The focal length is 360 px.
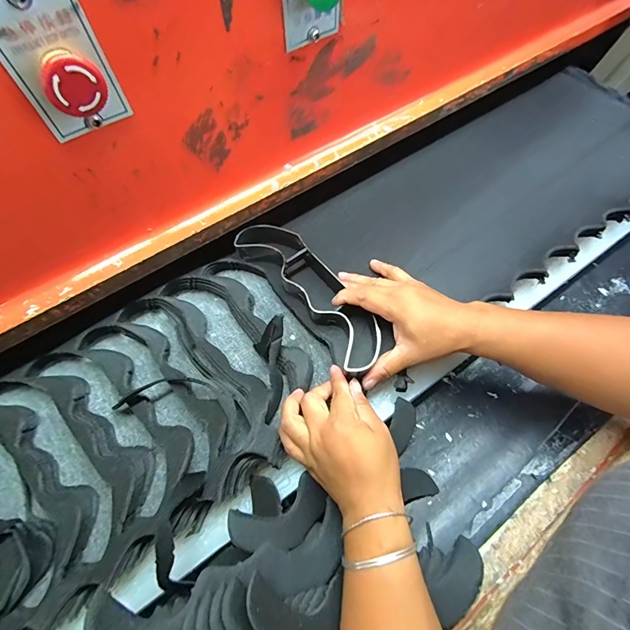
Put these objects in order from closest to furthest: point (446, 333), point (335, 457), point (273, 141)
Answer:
point (335, 457) → point (446, 333) → point (273, 141)

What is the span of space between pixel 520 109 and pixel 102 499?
0.800 meters

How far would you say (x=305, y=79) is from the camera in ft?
1.185

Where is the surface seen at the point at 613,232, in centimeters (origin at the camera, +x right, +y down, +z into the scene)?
(42.3, -11.6, 50.5)

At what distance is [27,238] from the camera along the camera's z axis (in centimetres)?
32.1

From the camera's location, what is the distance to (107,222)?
1.157ft

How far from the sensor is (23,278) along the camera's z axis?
1.122ft

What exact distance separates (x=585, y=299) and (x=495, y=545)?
34.9 cm

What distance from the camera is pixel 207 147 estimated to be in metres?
0.354

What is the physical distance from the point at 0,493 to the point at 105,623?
0.649 feet

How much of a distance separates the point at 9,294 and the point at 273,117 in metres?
0.316

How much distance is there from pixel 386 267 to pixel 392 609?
323mm

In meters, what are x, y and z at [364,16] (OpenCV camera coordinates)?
(0.050, -0.297, 0.354)

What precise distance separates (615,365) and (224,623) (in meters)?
0.383

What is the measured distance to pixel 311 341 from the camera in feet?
1.418

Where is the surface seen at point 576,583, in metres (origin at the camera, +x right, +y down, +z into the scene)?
(0.142, 0.146, 0.193)

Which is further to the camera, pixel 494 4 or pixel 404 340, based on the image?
pixel 494 4

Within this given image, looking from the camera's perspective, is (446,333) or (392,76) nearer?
(446,333)

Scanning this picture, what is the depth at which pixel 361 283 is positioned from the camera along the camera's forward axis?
0.419 metres

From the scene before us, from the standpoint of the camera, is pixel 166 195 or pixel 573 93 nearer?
pixel 166 195

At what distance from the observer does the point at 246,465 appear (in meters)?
0.338

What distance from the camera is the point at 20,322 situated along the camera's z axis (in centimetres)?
34.7

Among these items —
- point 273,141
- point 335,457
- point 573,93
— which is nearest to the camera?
point 335,457
